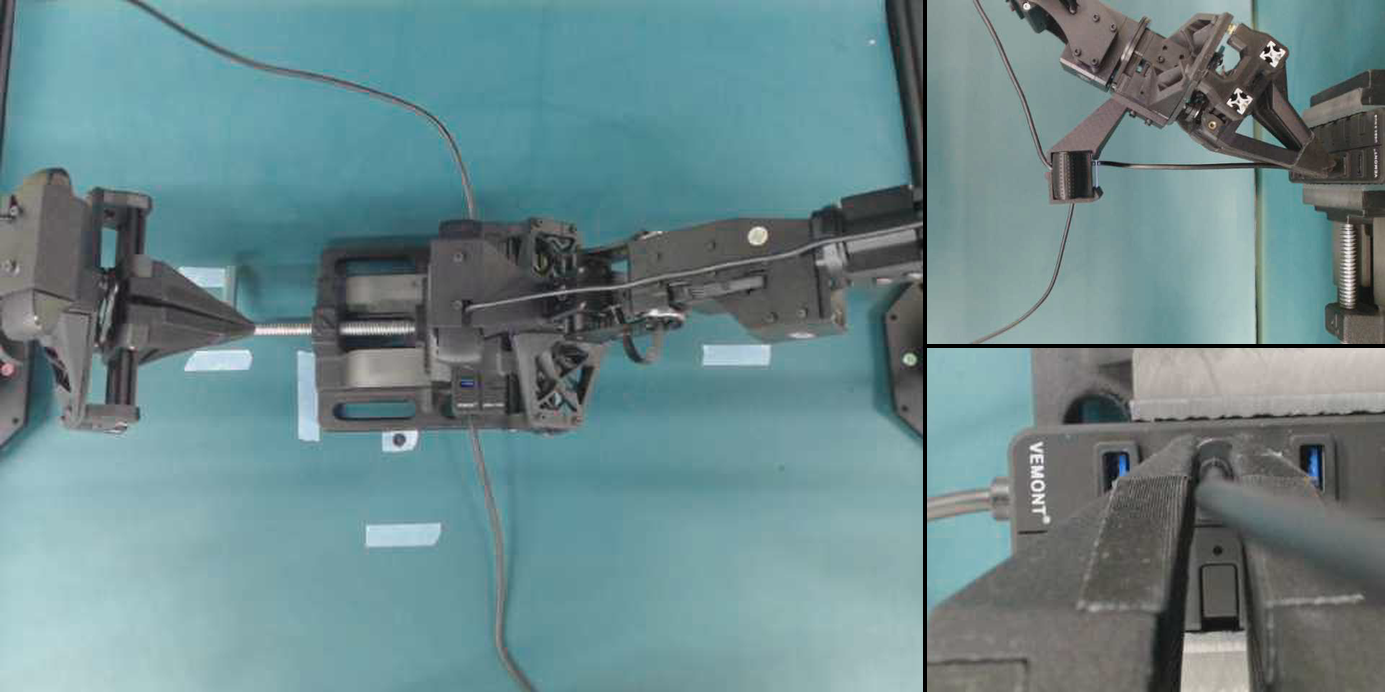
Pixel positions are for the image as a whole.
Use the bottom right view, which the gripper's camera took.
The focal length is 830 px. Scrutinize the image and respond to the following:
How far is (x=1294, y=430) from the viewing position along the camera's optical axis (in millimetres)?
176

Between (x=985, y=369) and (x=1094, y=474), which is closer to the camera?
(x=1094, y=474)

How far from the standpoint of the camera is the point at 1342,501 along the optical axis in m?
0.176

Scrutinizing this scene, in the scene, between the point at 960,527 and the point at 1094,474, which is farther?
the point at 960,527

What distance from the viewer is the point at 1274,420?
17.6 centimetres

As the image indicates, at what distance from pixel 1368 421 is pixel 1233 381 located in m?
0.030

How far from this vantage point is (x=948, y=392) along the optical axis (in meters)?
0.236

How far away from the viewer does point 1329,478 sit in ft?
0.572

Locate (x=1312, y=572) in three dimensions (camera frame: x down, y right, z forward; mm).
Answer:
(7, 19, 101)

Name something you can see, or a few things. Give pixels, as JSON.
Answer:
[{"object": "USB", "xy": [1216, 458]}]

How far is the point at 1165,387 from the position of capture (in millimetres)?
178

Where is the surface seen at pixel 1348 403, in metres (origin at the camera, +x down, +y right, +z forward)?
(-0.025, 0.041, 0.176)

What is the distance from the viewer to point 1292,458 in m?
0.174

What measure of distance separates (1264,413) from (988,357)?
0.093m

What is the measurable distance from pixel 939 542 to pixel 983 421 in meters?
0.036

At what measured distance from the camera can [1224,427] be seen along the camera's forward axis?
176 mm
